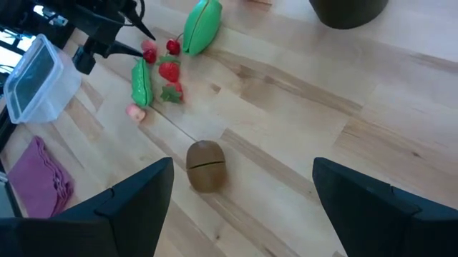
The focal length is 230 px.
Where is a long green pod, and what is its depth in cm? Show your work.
Location: (204, 18)
Endpoints: (186, 21), (216, 31)
Size in pixels = √((216 - 186)² + (31 - 21)²) = 32 px
Actual size ≈ 4.7 cm
Depth = focal length × actual size / size in pixels = 230 × 4.7 / 32 = 33.8 cm
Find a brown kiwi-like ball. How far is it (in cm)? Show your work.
Location: (205, 160)
Endpoints: (203, 140), (208, 192)
Size in pixels = √((208 - 203)² + (192 - 140)²) = 52 px
Actual size ≈ 6.3 cm
Depth = focal length × actual size / size in pixels = 230 × 6.3 / 52 = 27.9 cm
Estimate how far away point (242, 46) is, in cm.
34.6
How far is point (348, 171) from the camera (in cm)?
8.9
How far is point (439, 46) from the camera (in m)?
0.233
